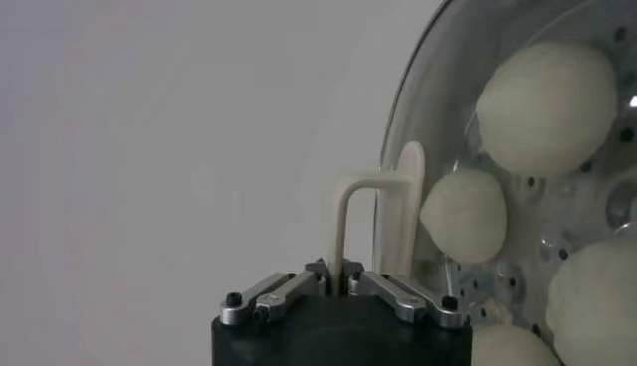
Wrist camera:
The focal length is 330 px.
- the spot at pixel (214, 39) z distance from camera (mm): 456
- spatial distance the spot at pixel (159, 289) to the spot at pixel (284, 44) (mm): 423
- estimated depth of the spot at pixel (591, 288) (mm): 133
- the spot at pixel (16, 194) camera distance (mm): 471
